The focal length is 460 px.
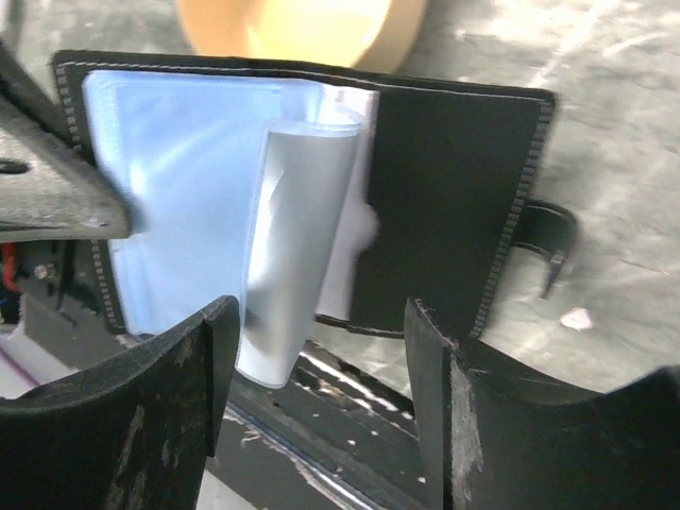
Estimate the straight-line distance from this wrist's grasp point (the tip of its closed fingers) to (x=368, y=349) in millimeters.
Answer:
93

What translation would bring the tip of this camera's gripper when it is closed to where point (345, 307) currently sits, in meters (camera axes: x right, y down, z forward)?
(0.008, 0.003, 0.033)

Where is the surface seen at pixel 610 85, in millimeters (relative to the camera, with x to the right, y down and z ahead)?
(99, -62, 167)

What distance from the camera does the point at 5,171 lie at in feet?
0.47

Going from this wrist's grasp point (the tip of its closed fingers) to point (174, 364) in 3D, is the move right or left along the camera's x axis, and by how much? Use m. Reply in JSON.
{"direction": "left", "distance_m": 0.028}

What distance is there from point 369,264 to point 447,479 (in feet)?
0.30

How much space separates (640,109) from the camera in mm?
165

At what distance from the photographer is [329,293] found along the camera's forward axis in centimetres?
17.9

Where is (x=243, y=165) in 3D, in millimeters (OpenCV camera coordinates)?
(-31, -29, 147)

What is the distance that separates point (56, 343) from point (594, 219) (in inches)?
14.86

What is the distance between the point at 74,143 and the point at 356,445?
0.20 m

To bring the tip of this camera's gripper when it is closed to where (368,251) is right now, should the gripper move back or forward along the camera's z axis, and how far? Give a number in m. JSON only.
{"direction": "forward", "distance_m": 0.020}

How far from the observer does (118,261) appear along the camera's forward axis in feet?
0.53

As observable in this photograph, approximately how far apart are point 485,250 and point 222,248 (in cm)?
9.3

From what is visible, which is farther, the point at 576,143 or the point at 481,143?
the point at 576,143

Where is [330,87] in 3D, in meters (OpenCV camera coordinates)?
(-0.003, -0.052, 0.144)

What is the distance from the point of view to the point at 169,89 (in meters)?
0.14

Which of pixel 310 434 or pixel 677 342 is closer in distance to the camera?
pixel 677 342

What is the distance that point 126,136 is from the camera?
143mm

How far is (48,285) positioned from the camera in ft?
1.12

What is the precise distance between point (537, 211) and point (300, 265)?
0.311ft

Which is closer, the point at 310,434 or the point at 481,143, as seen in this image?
the point at 481,143

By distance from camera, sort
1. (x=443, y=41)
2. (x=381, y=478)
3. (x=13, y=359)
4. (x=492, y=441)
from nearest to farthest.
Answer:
(x=492, y=441)
(x=443, y=41)
(x=381, y=478)
(x=13, y=359)

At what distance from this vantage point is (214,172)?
0.15 meters

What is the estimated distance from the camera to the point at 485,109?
14.2cm

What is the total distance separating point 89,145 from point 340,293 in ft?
0.33

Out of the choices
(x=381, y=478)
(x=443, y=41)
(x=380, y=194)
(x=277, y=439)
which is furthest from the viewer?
(x=277, y=439)
